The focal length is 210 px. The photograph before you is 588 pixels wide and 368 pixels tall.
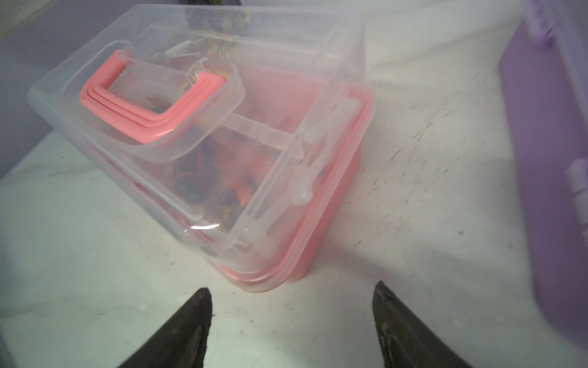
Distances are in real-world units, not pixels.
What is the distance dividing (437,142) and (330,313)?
0.595ft

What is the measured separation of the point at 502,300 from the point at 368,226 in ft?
0.314

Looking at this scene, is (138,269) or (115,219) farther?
(115,219)

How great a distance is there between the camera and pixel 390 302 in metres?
0.081

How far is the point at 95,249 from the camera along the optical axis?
244mm

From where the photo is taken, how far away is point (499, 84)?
0.222 m

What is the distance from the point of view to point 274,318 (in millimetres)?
168

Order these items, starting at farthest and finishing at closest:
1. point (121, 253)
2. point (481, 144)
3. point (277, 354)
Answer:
point (121, 253) > point (481, 144) > point (277, 354)

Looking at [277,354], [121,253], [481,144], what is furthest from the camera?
[121,253]

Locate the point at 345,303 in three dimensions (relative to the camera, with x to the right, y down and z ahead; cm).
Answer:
(4.4, 9.0, 16.2)

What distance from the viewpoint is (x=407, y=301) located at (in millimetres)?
153

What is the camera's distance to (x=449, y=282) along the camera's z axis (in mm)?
153

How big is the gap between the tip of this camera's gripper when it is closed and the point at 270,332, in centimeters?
9.4

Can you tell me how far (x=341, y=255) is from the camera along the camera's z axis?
179 mm

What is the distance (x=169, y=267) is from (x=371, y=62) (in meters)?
0.340

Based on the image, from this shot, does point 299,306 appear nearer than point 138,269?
Yes

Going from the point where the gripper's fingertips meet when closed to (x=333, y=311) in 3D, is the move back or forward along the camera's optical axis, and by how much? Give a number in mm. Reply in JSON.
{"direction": "forward", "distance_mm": 66}

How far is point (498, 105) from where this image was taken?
0.688 feet

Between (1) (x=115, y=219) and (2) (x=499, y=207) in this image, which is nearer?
(2) (x=499, y=207)

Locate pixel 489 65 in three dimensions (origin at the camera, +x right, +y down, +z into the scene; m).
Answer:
(0.229, -0.124, 0.236)

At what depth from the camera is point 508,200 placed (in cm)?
16.9

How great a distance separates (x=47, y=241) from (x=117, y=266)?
0.135 metres

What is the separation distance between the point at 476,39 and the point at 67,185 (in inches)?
23.73

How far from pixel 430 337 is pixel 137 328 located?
23.8 centimetres

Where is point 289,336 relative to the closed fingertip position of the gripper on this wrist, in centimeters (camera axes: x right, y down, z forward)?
(-0.1, 6.2, 6.5)

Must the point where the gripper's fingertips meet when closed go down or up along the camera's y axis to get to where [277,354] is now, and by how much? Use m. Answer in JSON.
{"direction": "down", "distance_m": 0.073}

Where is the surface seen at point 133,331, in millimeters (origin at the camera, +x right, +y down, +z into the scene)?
(-144, 129, 190)
